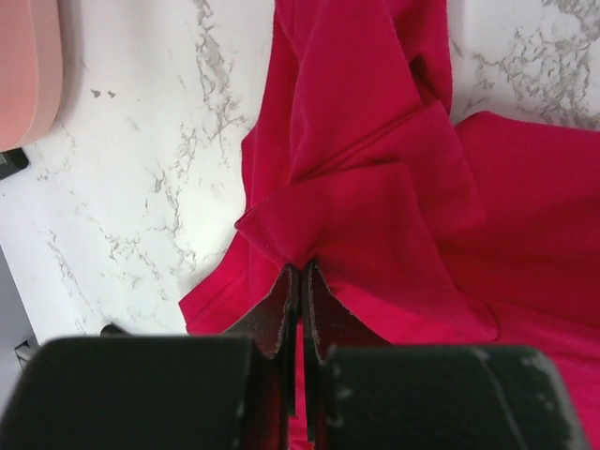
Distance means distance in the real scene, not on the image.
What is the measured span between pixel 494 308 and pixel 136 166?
0.227m

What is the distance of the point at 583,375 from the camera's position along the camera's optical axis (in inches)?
6.26

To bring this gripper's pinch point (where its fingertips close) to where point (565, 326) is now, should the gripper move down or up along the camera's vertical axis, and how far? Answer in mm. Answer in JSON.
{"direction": "down", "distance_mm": 24}

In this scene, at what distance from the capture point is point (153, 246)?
27.3 cm

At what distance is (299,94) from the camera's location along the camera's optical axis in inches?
5.63

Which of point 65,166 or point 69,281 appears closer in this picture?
point 65,166

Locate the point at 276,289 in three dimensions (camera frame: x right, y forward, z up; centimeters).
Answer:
(-0.9, 11.2, -1.9)

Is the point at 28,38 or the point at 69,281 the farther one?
the point at 69,281

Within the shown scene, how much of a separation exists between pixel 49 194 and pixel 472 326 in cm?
32.3

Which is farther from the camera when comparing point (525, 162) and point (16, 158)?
point (16, 158)

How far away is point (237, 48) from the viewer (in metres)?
0.180

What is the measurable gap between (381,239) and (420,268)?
0.071ft

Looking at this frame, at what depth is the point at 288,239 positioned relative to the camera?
0.145 m

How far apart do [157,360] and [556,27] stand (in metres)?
0.164

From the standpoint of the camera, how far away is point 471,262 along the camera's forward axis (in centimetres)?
16.4

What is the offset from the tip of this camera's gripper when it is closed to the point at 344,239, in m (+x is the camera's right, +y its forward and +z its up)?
(0.018, 0.004, 0.013)

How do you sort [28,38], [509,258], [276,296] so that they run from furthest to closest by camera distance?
1. [28,38]
2. [509,258]
3. [276,296]

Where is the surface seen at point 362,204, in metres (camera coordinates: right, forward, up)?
(0.024, 0.153, 0.009)

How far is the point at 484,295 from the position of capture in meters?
0.164

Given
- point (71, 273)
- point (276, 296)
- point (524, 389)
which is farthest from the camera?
point (71, 273)

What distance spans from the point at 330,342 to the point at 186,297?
21.5cm

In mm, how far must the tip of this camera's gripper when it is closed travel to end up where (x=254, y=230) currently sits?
25

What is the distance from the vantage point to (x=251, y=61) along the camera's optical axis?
0.180 m

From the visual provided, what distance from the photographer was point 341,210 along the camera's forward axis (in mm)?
153

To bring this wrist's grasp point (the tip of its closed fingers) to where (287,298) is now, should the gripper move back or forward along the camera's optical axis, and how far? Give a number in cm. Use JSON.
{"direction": "back", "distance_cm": 4.7}

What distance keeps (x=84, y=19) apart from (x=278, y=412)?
24.4 centimetres

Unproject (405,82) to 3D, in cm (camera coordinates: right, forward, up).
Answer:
(3.8, 13.7, 5.4)
